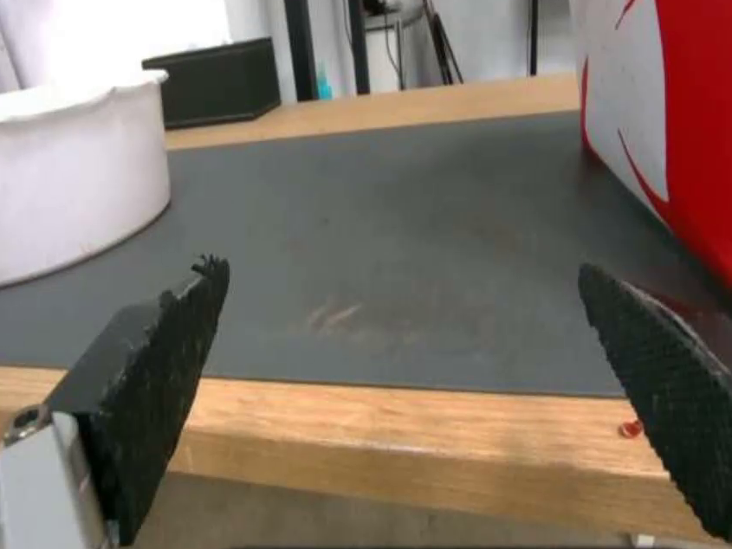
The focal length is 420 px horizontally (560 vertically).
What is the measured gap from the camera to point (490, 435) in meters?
0.174

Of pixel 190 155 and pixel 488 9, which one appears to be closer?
pixel 190 155

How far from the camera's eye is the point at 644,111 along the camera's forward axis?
20.2cm

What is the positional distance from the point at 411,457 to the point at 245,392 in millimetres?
86

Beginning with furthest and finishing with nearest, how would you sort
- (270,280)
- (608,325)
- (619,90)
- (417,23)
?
1. (417,23)
2. (270,280)
3. (619,90)
4. (608,325)

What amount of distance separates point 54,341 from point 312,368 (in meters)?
0.178

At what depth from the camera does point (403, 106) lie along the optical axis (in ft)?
2.131

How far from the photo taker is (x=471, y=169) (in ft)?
1.285

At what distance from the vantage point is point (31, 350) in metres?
0.264

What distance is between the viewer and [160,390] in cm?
8.7

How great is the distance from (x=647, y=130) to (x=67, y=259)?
1.327 ft

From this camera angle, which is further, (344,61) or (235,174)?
(344,61)

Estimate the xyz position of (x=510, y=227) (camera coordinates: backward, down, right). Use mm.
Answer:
(-295, -25, 102)

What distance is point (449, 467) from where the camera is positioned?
0.569 ft

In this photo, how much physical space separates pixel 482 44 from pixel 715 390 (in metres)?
3.057

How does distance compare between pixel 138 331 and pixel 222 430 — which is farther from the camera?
pixel 222 430

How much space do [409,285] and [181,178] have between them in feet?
1.164

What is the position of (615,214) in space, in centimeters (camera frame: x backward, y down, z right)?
(-28.8, -3.1, 17.3)

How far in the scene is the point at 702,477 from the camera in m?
0.078

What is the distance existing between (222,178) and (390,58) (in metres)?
1.519

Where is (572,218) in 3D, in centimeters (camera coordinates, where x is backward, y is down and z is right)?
(-29.1, -2.9, 14.4)

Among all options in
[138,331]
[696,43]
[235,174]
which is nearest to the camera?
[138,331]

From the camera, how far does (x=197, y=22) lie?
2.690ft
